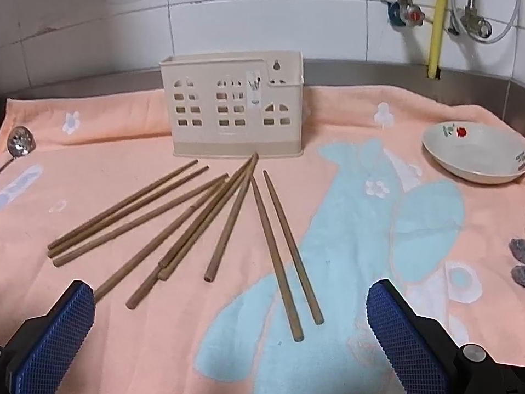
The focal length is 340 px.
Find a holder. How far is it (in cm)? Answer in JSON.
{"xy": [233, 104], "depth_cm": 44.4}
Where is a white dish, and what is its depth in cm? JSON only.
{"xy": [478, 152], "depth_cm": 42.2}
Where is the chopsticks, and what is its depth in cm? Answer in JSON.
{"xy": [201, 221], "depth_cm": 35.4}
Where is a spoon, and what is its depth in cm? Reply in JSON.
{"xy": [21, 142], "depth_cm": 57.9}
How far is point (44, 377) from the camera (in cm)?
6.8
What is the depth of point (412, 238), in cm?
30.0
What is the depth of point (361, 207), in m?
0.357
